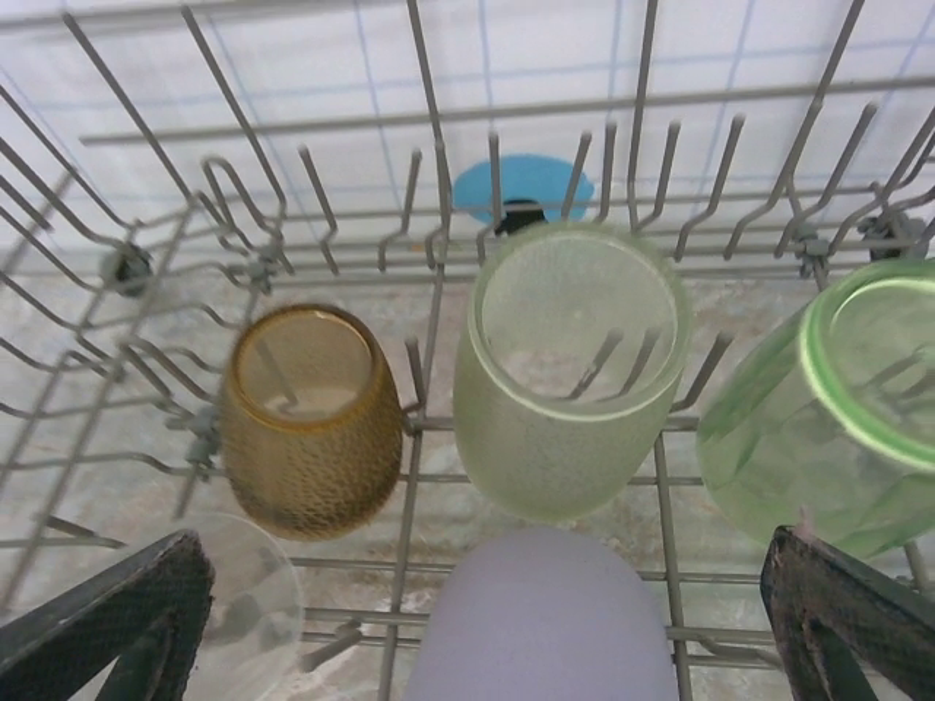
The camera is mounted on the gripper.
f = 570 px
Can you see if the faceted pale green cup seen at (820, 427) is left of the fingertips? Nope
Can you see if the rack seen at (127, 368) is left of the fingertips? Yep
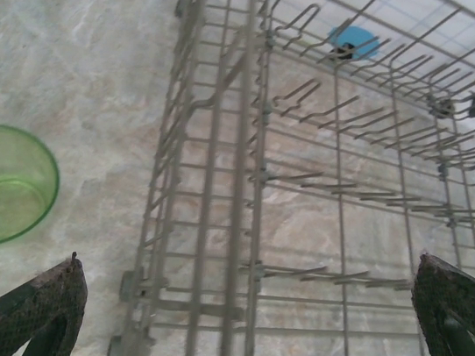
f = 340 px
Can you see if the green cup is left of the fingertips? Yep
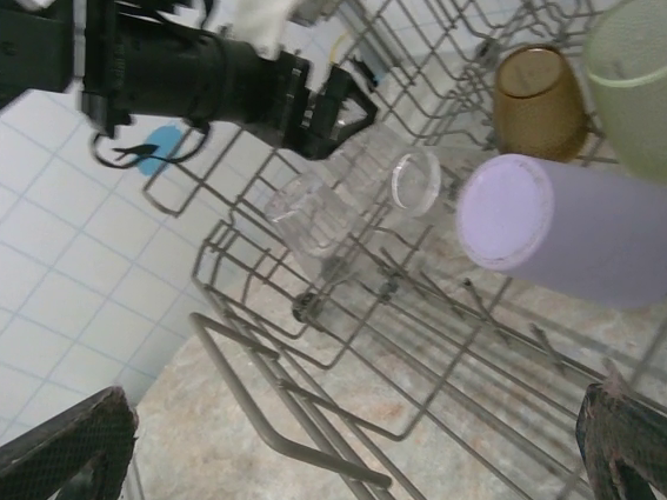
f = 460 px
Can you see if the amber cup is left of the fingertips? Nope
